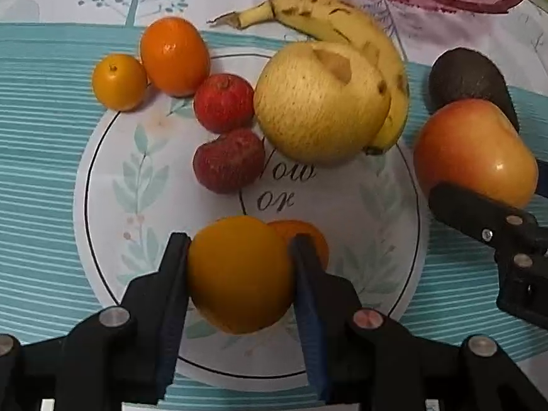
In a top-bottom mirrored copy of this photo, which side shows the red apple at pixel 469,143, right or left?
Right
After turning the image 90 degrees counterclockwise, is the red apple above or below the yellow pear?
Above
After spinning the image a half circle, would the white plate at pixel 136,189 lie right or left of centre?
Right
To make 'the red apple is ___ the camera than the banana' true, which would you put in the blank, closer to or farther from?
Closer to
